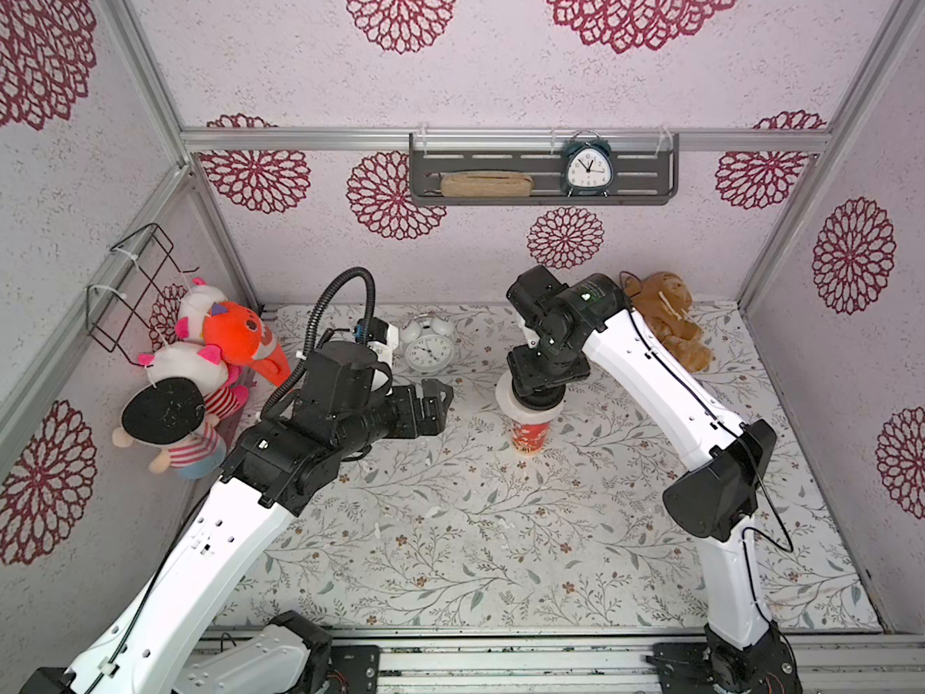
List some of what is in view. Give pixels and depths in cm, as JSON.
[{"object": "teal alarm clock on shelf", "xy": [588, 167], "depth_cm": 91.4}, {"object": "tan pouch on shelf", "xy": [455, 185], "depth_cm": 90.1}, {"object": "white alarm clock", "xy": [430, 340], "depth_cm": 105.1}]
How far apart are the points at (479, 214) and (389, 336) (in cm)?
55.1
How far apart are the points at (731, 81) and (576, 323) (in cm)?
62.5
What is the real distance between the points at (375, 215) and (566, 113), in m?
0.43
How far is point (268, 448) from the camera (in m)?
0.47
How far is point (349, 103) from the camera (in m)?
0.91
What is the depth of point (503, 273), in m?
1.23
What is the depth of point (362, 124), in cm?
94.3
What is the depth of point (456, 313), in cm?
123.4
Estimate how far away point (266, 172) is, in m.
1.01
